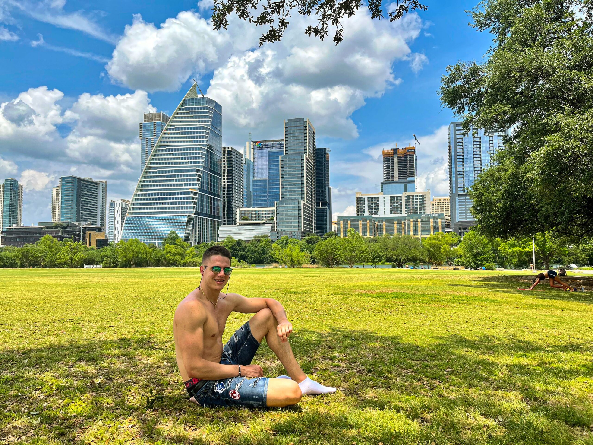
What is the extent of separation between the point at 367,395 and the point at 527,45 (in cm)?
2344

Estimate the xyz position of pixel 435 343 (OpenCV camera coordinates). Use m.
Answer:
(2.97, 2.58, 7.70)

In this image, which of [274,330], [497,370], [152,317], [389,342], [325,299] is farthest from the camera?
[325,299]

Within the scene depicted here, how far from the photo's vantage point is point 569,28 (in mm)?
19828

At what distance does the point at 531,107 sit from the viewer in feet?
62.2

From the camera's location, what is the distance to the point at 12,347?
24.4ft

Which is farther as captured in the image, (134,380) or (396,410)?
(134,380)

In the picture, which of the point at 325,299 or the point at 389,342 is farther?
the point at 325,299

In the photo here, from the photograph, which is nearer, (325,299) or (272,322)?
(272,322)

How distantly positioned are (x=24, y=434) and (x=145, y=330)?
18.9 ft

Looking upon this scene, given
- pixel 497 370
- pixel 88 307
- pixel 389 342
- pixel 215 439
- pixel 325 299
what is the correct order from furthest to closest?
pixel 325 299, pixel 88 307, pixel 389 342, pixel 497 370, pixel 215 439

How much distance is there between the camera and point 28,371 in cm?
586

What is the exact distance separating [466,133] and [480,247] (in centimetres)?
6315

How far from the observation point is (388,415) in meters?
4.03

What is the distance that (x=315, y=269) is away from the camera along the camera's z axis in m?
71.9

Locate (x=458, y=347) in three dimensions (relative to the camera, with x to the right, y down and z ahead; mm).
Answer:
(3287, 2533, 7332)

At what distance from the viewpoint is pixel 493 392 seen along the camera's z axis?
15.6 ft

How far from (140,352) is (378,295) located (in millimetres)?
13118

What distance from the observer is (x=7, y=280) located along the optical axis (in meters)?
31.4

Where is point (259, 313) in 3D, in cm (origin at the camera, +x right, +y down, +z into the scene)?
(-49, 118, 471)

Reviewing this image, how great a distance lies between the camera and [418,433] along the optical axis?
3605 millimetres

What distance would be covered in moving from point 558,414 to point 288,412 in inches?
117

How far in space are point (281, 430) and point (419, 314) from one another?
362 inches
